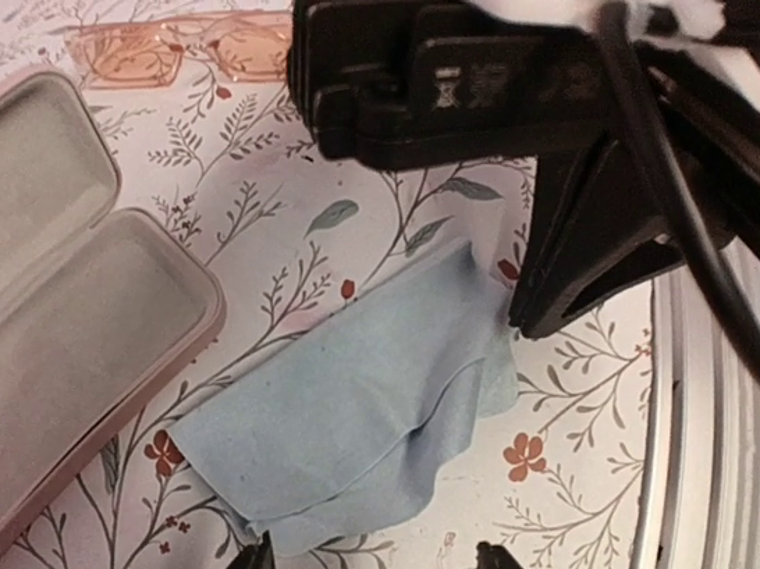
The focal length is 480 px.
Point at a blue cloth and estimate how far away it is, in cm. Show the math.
Location: (326, 445)
Opposite edges: (315, 329), (430, 497)
Size in the image = sqrt((430 - 315)^2 + (497 - 329)^2) = 204 px
True size: about 7.4 cm
Distance from the camera = focal length * true size / size in the image = 480 * 7.4 / 204 = 17.4 cm
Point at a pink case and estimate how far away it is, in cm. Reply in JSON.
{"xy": [73, 306], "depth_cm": 16.3}
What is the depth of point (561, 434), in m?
0.174
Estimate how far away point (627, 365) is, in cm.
18.9
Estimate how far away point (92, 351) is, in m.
0.159
